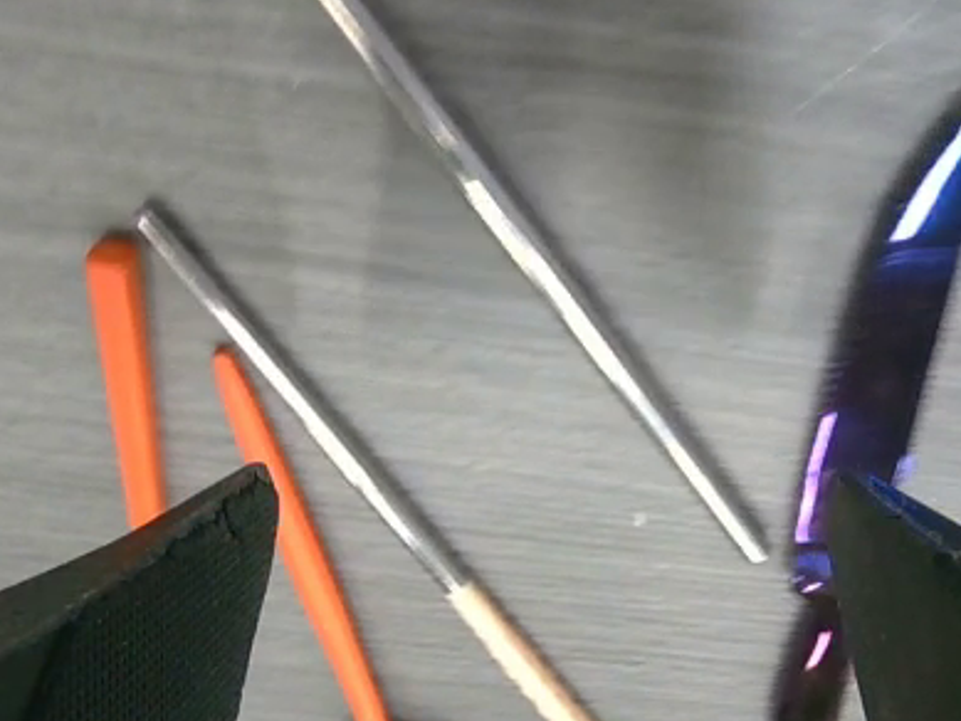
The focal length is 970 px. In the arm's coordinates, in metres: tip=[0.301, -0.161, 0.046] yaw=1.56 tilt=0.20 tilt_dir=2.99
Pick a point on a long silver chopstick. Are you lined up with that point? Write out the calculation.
Long silver chopstick: at (458, 159)
Where the gripper would land: (557, 358)
Gap right in the picture: about -0.015 m
Gap up in the picture: about 0.040 m
Picture right, in the arm's axes = (cos(yaw), sin(yaw)) = (cos(1.56), sin(1.56)) = (0.011, 1.000)
Picture up, in the arm's axes = (-sin(yaw), cos(yaw)) = (-1.000, 0.011)
Move = gap right * picture right + gap up * picture up = -0.015 * (0.011, 1.000) + 0.040 * (-1.000, 0.011) = (-0.040, -0.015) m
New position = tip + move = (0.301, -0.161) + (-0.040, -0.015) = (0.261, -0.176) m
Distance to move = sqrt((-0.040)^2 + (-0.015)^2) = 0.043 m
Lined up (within 0.02 m)? 0.043 >= 0.02, so no
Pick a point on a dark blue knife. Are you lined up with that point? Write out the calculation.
Dark blue knife: at (878, 418)
Where the gripper would land: (557, 358)
Gap right in the picture: about 0.060 m
Gap up in the picture: about -0.012 m
Picture right, in the arm's axes = (cos(yaw), sin(yaw)) = (cos(1.56), sin(1.56)) = (0.011, 1.000)
Picture up, in the arm's axes = (-sin(yaw), cos(yaw)) = (-1.000, 0.011)
Move = gap right * picture right + gap up * picture up = 0.060 * (0.011, 1.000) + (-0.012) * (-1.000, 0.011) = (0.013, 0.060) m
New position = tip + move = (0.301, -0.161) + (0.013, 0.060) = (0.314, -0.101) m
Distance to move = sqrt(0.013^2 + 0.060^2) = 0.061 m
Lined up (within 0.02 m)? 0.061 >= 0.02, so no
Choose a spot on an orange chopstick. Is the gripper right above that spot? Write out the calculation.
Orange chopstick: at (124, 381)
Where the gripper would land: (557, 358)
Gap right in the picture: about -0.078 m
Gap up in the picture: about -0.002 m
Picture right, in the arm's axes = (cos(yaw), sin(yaw)) = (cos(1.56), sin(1.56)) = (0.011, 1.000)
Picture up, in the arm's axes = (-sin(yaw), cos(yaw)) = (-1.000, 0.011)
Move = gap right * picture right + gap up * picture up = -0.078 * (0.011, 1.000) + (-0.002) * (-1.000, 0.011) = (0.001, -0.078) m
New position = tip + move = (0.301, -0.161) + (0.001, -0.078) = (0.302, -0.239) m
Distance to move = sqrt(0.001^2 + (-0.078)^2) = 0.078 m
Lined up (within 0.02 m)? 0.078 >= 0.02, so no
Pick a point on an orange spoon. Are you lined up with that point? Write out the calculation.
Orange spoon: at (310, 591)
Where the gripper would land: (557, 358)
Gap right in the picture: about -0.055 m
Gap up in the picture: about -0.063 m
Picture right, in the arm's axes = (cos(yaw), sin(yaw)) = (cos(1.56), sin(1.56)) = (0.011, 1.000)
Picture up, in the arm's axes = (-sin(yaw), cos(yaw)) = (-1.000, 0.011)
Move = gap right * picture right + gap up * picture up = -0.055 * (0.011, 1.000) + (-0.063) * (-1.000, 0.011) = (0.062, -0.056) m
New position = tip + move = (0.301, -0.161) + (0.062, -0.056) = (0.363, -0.217) m
Distance to move = sqrt(0.062^2 + (-0.056)^2) = 0.084 m
Lined up (within 0.02 m)? 0.084 >= 0.02, so no
